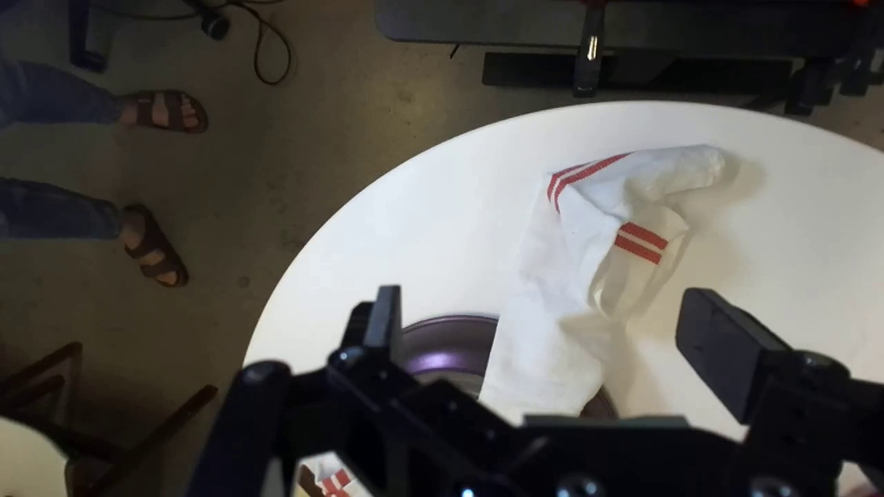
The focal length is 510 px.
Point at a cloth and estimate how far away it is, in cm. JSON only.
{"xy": [603, 239], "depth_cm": 42.5}
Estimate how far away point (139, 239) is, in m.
1.577
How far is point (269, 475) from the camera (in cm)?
8.3
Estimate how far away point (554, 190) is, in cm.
48.0
